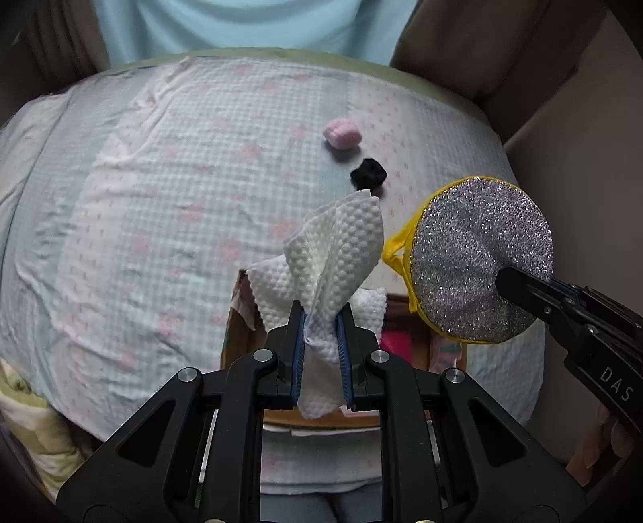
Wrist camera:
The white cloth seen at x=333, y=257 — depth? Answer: 10.3 centimeters
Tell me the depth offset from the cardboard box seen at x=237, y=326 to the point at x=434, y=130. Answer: 26.9 centimeters
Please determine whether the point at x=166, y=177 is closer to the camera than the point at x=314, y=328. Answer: No
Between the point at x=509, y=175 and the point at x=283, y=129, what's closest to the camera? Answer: The point at x=283, y=129
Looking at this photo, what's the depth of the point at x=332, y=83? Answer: 53.6 centimeters
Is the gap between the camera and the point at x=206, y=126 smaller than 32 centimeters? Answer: No
